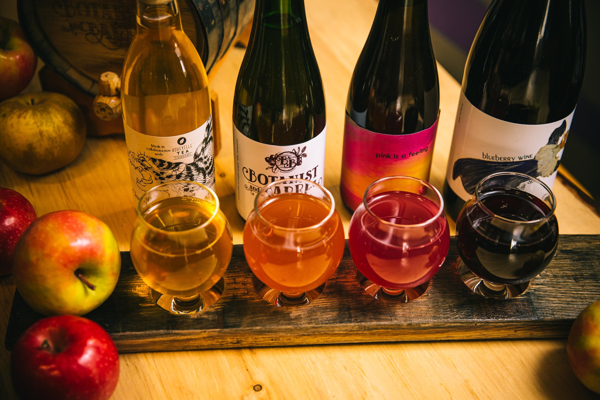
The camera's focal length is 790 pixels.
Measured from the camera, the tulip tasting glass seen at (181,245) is 50.3 centimeters away.
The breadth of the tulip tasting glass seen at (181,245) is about 6.6 centimeters.
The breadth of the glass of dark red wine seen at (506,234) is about 7.1 centimeters.
